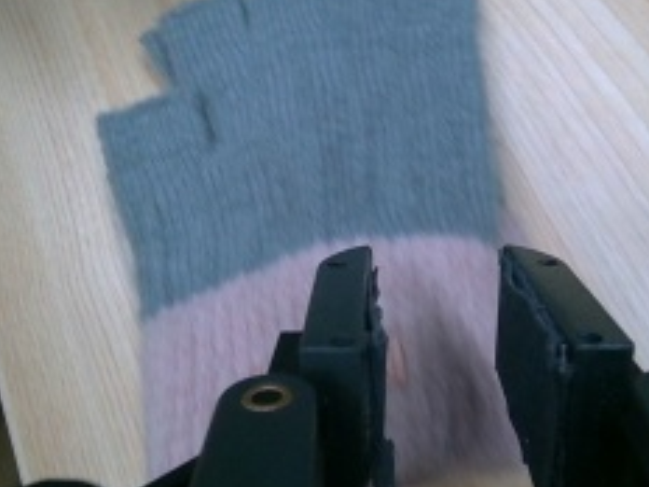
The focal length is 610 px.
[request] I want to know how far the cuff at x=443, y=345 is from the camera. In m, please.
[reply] 0.152
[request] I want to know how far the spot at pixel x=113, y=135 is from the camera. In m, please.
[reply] 0.191
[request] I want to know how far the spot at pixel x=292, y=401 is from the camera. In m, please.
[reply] 0.069
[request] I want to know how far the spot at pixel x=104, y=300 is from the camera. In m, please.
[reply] 0.178
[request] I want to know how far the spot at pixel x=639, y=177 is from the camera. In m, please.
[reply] 0.163
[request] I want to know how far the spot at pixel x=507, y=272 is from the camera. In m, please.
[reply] 0.100
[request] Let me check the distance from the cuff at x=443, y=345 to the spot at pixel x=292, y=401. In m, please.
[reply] 0.090
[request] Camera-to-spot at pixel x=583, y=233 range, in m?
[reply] 0.160
